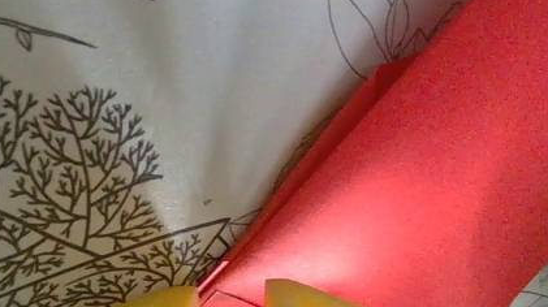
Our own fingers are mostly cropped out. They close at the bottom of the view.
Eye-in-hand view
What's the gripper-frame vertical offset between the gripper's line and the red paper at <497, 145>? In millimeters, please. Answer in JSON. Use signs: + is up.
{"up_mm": 19}
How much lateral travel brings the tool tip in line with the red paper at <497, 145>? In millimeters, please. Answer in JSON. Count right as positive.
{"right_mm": 58}
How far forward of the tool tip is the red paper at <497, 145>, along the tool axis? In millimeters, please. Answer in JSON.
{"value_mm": 27}
